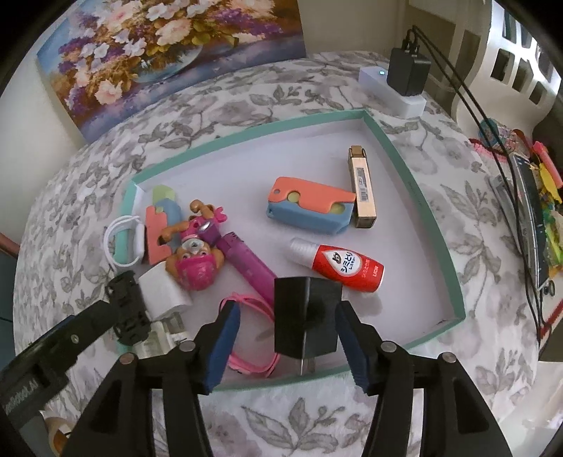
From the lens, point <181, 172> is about 9 in away.
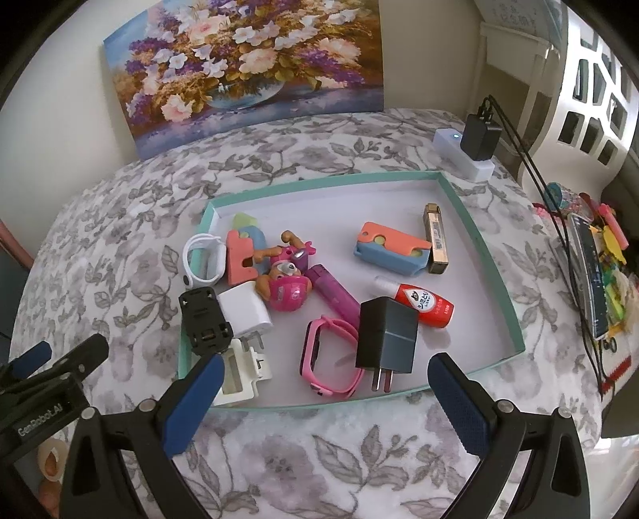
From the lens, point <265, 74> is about 13 in away.
